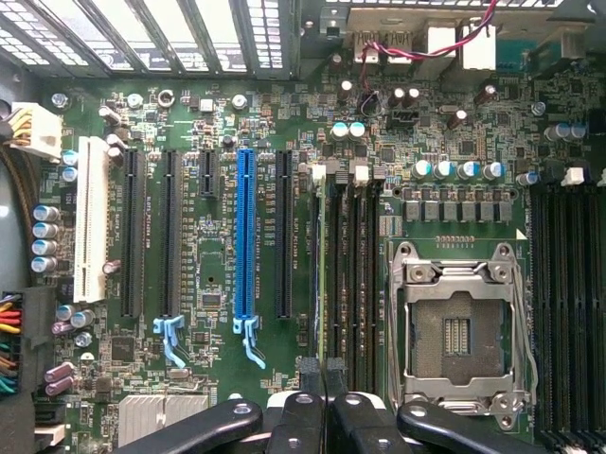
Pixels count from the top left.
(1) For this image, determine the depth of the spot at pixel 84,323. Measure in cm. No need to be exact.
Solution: Estimated at 20 centimeters.
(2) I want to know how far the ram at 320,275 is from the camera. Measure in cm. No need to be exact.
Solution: Roughly 20 centimeters from the viewpoint.
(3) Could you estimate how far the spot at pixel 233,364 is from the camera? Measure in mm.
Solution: About 205 millimeters.
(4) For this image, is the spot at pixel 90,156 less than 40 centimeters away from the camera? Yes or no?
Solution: yes
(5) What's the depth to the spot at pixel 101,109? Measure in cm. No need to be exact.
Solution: I'd say 20 centimeters.
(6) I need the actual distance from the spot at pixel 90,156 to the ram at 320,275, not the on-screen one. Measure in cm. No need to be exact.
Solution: About 14 centimeters, straight-line.
